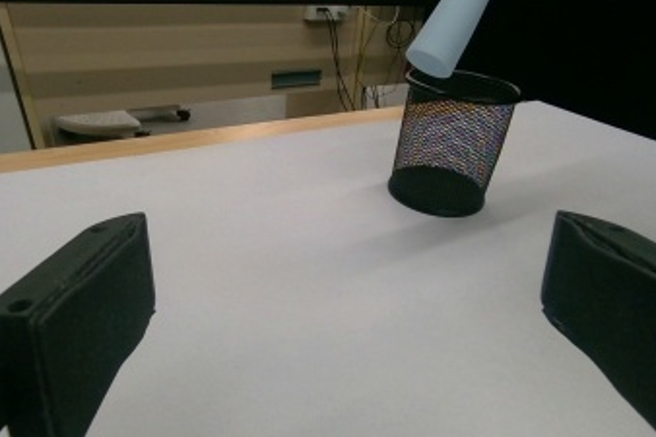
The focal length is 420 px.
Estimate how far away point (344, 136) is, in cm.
47.9
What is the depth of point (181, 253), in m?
0.279
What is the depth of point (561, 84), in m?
1.043
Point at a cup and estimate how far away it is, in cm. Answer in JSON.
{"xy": [459, 107], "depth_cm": 30.1}
